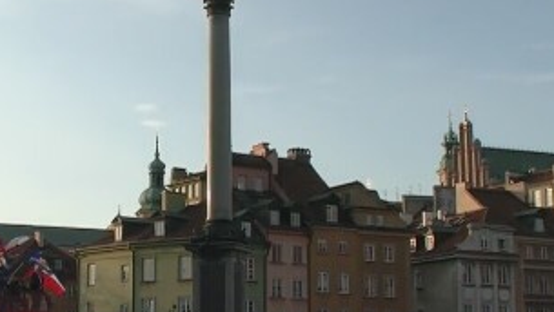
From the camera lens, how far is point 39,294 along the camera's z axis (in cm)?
3989

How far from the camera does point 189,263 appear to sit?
250ft

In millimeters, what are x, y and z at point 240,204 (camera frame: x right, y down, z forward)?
(-2454, 3250, 79665)

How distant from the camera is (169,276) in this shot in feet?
252

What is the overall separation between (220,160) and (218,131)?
2.98 feet

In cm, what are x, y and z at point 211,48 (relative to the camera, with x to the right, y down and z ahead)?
(-204, -336, 3681)

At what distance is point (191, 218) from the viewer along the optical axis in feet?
257

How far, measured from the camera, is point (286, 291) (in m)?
79.5

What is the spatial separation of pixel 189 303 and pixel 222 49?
41.0 meters

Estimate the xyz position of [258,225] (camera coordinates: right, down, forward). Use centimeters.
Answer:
(-120, 461, 7780)

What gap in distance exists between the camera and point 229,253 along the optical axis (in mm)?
36118

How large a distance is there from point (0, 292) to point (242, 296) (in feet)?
25.2

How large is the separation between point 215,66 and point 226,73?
409 mm

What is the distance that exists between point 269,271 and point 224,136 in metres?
43.2

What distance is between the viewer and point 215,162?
3673 cm

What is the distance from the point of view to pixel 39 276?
39177 mm

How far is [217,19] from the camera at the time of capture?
36917 millimetres

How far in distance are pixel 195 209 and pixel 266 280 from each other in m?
6.81
